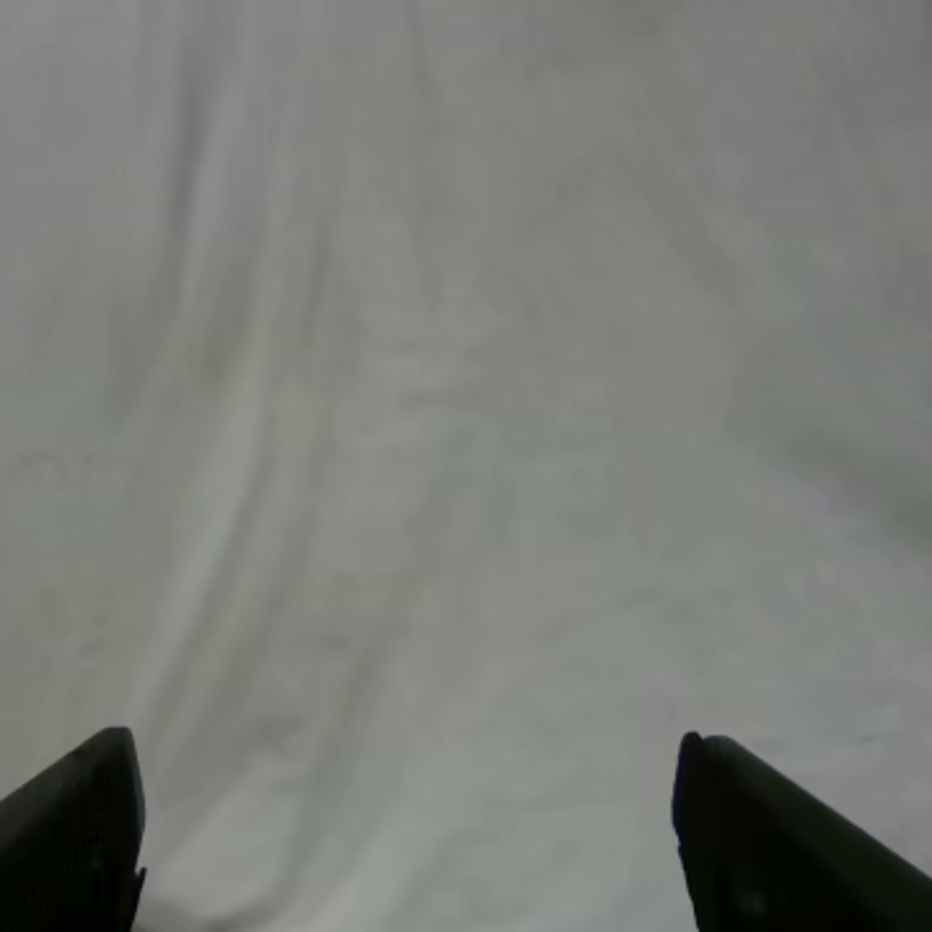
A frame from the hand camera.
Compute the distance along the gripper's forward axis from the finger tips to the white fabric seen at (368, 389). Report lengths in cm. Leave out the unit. 12.5
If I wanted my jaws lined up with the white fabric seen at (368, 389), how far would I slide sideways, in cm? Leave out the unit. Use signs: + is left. 1.5
